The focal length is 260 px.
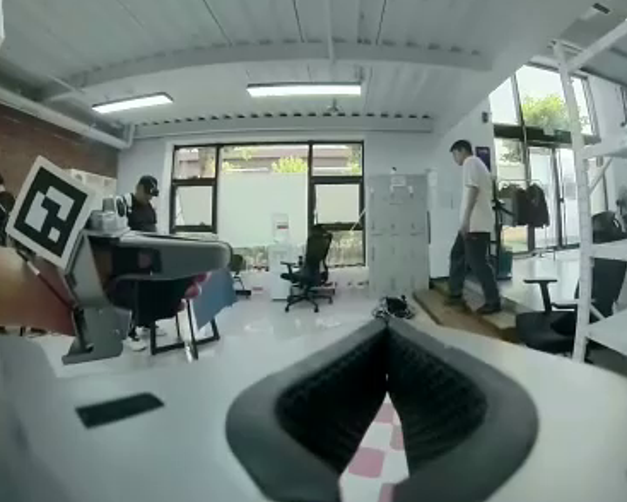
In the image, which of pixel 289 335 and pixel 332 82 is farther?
pixel 289 335

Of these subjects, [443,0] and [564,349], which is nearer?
[564,349]

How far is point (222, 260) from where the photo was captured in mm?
246

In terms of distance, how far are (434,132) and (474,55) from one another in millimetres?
1832

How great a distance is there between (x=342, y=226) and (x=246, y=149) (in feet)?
6.860

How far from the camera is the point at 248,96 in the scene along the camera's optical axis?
3209 mm

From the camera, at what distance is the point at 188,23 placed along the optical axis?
1.696m

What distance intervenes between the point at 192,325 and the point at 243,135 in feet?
10.519

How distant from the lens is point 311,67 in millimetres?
2410

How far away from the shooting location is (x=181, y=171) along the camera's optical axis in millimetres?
4554

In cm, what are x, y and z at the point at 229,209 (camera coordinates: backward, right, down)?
(-441.7, -142.0, -66.4)

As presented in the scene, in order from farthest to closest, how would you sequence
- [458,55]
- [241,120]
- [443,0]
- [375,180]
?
[241,120], [375,180], [458,55], [443,0]

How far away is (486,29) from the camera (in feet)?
4.428

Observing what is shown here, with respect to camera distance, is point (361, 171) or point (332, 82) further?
point (361, 171)

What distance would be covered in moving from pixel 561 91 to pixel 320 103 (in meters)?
5.376

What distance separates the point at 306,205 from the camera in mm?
4215

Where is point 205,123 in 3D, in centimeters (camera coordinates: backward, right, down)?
(-400.3, -188.2, -199.5)

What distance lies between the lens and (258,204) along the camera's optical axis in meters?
4.327

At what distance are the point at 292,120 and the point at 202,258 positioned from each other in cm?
407.2

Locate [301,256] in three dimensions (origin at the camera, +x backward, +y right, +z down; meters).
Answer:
(-3.982, -0.180, 0.091)

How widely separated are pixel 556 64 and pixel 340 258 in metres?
6.322

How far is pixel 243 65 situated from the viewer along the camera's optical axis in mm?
2094

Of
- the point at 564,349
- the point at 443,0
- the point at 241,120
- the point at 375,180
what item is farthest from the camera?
the point at 241,120
